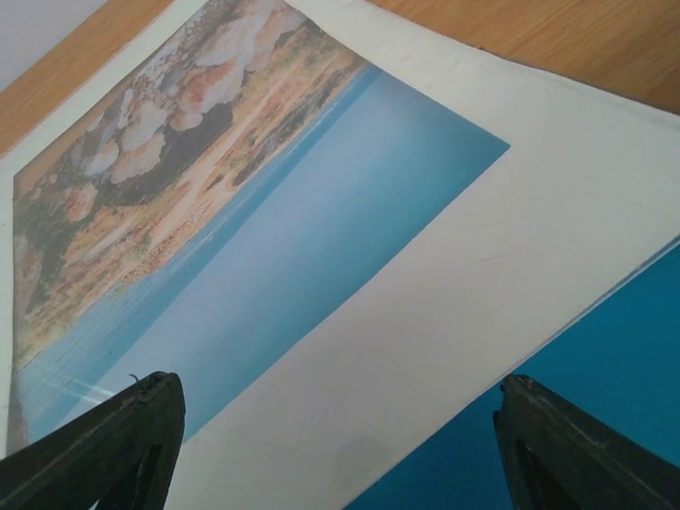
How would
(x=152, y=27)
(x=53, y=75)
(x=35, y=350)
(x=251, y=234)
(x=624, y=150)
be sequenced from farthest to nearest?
(x=53, y=75), (x=152, y=27), (x=35, y=350), (x=251, y=234), (x=624, y=150)

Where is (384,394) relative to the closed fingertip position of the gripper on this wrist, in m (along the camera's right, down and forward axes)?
(0.016, 0.016, 0.050)

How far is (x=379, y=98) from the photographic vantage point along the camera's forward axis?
205 millimetres

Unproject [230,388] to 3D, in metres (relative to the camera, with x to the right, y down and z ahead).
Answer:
(-0.044, 0.057, 0.173)

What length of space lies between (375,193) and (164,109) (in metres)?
0.188

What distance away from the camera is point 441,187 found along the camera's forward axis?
170 mm

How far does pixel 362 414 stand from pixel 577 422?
87 mm

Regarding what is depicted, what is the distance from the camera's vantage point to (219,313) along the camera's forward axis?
19.2 centimetres

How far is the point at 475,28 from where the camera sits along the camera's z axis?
20.2cm

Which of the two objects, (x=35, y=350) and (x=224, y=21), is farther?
(x=224, y=21)

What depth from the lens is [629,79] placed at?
0.160 m

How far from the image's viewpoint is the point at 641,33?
16.6cm

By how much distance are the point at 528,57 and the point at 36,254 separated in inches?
12.45

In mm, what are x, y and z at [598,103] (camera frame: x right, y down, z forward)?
(101, -57, 159)

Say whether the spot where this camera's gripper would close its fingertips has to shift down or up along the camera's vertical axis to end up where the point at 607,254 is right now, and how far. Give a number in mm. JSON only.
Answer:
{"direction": "up", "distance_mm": 33}

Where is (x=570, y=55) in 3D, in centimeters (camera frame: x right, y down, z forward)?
(9.9, -8.3, 17.4)

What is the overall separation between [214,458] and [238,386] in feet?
0.092

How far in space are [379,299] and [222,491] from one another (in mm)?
93

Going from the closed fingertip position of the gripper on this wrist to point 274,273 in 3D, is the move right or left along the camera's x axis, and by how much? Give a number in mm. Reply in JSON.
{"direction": "left", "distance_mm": 29}

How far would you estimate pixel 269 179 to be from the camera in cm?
21.5

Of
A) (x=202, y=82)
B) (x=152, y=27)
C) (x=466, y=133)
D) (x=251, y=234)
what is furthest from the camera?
(x=152, y=27)

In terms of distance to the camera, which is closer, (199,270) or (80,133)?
(199,270)

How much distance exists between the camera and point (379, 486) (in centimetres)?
13.4

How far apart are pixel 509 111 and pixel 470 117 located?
0.052 feet

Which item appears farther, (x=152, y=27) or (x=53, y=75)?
(x=53, y=75)

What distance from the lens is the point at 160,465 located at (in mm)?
85

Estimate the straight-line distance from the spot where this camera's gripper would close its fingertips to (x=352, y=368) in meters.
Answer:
0.059
